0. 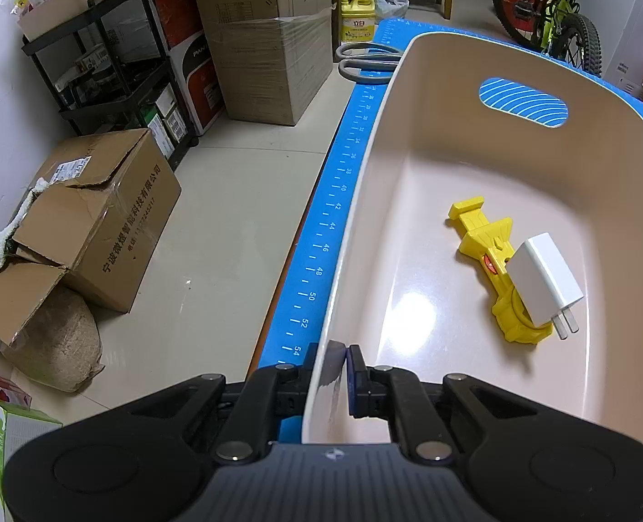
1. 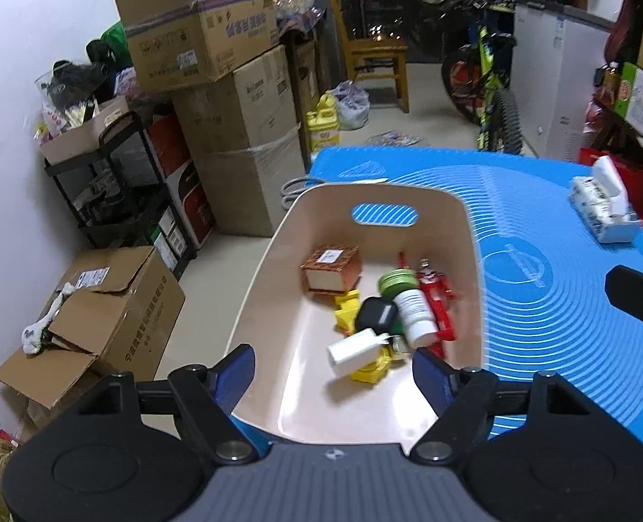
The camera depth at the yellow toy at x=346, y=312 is 38.3 cm.
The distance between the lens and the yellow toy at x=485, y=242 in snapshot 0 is 21.8 cm.
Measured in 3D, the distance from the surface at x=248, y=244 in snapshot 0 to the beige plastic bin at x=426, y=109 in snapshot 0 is 60.2 cm.
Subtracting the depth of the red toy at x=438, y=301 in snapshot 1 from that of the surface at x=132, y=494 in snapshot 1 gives -32.3 cm.
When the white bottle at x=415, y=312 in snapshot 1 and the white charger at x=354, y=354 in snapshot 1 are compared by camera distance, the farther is the white bottle.
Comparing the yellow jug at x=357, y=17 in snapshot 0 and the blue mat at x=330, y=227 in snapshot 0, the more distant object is the yellow jug.
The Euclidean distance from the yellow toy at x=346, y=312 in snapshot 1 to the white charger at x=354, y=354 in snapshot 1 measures 8.3 cm.
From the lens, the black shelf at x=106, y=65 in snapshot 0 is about 64.8 cm away.
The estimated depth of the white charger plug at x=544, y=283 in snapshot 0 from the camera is 16.0 cm.
